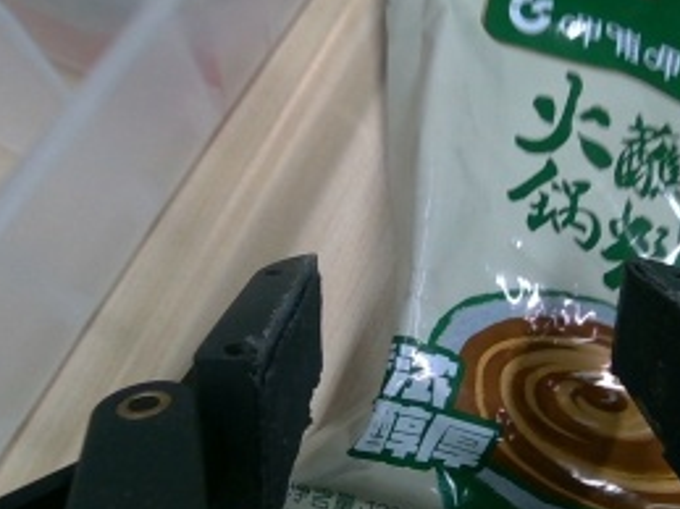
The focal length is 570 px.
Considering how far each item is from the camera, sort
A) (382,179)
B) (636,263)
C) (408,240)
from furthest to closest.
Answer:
(382,179) > (408,240) > (636,263)

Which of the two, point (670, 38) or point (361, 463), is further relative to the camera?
point (670, 38)

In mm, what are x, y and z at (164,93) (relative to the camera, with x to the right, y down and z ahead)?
(-32, -30, 111)

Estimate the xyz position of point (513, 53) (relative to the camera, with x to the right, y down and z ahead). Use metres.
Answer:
(0.044, -0.051, 0.142)

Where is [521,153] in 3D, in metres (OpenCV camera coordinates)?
(0.043, -0.024, 0.130)

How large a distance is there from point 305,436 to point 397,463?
20 mm

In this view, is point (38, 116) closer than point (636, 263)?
No

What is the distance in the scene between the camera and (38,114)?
0.496 ft

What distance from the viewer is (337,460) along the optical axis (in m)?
0.102

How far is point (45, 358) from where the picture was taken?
117 millimetres

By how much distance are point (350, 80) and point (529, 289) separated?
0.075 m

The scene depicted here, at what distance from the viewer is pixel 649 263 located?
85 millimetres

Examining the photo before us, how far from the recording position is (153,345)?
0.130 m

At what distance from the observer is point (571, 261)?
0.116m

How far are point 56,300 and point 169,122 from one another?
39mm

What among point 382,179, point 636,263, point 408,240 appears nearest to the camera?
point 636,263

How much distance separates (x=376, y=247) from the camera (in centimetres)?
13.5

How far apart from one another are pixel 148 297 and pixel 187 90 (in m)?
0.046

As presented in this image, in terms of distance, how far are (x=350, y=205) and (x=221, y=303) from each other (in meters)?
0.037

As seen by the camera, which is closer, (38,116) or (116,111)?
(116,111)

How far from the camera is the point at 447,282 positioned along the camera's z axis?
11.4cm

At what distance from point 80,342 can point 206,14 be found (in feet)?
0.241

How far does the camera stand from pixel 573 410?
0.291 feet
